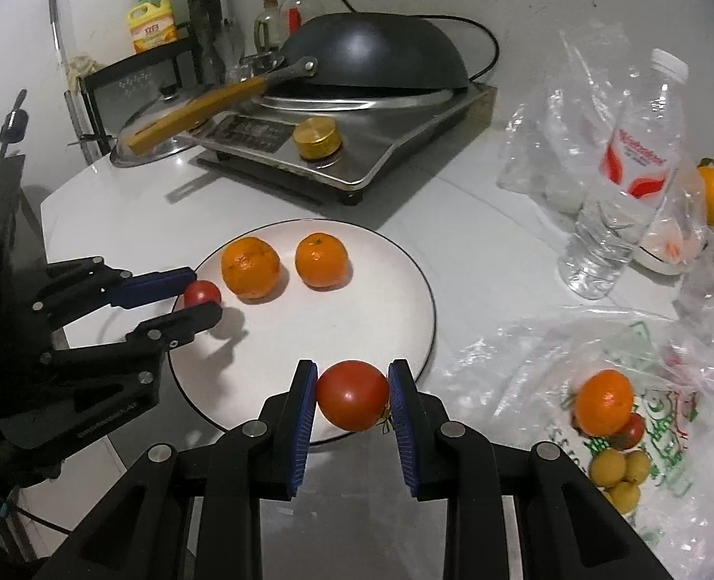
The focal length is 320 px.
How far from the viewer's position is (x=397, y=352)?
198mm

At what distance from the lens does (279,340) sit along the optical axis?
21.1 centimetres

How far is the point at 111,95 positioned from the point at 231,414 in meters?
1.13

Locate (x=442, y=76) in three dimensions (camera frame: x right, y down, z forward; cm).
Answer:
(11.4, -28.0, 34.1)

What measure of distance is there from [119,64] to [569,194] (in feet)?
3.37

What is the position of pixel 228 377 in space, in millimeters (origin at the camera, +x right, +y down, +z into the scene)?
(-83, 57, 189)

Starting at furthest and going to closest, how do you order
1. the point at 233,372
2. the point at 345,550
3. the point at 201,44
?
the point at 201,44, the point at 233,372, the point at 345,550

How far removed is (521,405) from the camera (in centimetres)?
16.8

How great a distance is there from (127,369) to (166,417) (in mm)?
80

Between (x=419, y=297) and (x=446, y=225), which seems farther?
(x=446, y=225)

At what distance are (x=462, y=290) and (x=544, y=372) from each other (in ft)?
0.38

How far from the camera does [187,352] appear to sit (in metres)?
0.18

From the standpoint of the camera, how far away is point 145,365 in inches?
4.89

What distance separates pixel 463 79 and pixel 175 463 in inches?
20.24

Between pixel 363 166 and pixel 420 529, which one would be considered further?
pixel 363 166

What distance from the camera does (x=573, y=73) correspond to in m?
0.20

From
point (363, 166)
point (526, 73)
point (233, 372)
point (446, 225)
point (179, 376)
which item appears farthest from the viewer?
point (526, 73)

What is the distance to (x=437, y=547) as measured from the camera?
4.98 inches

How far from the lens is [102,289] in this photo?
14.5cm

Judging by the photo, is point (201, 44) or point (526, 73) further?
point (201, 44)

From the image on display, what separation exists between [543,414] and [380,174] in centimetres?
29.6

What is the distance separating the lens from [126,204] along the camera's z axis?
35.5 cm

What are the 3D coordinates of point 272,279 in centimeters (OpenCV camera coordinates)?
(-6.0, -0.7, 22.0)
